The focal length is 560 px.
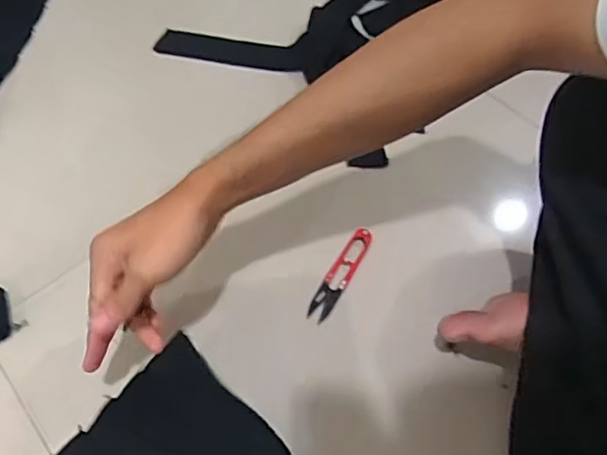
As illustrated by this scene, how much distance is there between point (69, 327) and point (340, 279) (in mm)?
260

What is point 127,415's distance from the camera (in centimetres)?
46.8

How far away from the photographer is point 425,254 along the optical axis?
580mm

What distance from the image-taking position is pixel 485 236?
0.599 m

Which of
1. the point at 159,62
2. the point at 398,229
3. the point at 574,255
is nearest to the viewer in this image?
the point at 574,255

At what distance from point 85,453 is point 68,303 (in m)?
0.134

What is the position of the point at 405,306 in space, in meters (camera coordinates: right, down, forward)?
(0.090, 0.073, 0.555)

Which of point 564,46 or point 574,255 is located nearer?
point 564,46

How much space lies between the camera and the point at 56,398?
1.535 ft

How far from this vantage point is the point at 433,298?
561mm

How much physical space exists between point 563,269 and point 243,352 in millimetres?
261

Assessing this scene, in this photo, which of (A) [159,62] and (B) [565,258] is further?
(A) [159,62]

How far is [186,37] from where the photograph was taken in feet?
2.266

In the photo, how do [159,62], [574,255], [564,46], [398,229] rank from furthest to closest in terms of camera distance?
[159,62], [398,229], [574,255], [564,46]

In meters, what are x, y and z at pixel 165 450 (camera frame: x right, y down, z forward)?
(-0.116, 0.184, 0.458)

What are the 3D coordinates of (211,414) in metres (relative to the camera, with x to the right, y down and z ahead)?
(-0.081, 0.157, 0.474)

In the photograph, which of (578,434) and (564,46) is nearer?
(564,46)

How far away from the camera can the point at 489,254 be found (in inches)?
23.04

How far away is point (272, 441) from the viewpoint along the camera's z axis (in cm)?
47.1

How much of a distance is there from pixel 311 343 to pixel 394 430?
0.097m

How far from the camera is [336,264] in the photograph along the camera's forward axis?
0.564m

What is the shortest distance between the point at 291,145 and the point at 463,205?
0.910 ft

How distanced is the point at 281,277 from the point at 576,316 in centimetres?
24.0
